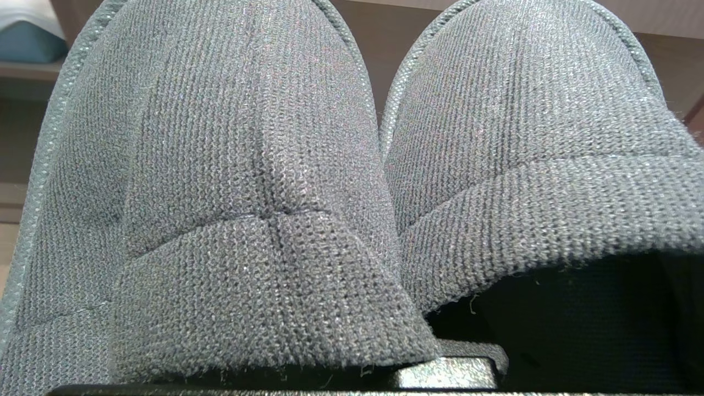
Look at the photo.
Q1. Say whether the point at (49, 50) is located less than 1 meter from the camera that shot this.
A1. Yep

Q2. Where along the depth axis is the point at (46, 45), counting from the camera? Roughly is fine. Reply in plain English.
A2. The point at (46, 45) lies at roughly 0.67 meters from the camera.

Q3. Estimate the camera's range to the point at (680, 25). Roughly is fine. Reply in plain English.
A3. Looking through the camera, the point at (680, 25) is about 0.61 meters away.

